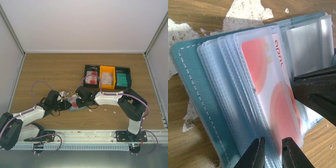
How should the TCP move vertically in its camera image, up or down, to point straight at the card holder near (187, 75)?

up

Distance the end effector must still advance to draw level with the card holder near (187, 75)?

0.01 m

How far to the side of the end effector does the card holder near (187, 75) lie?

left: 0.05 m

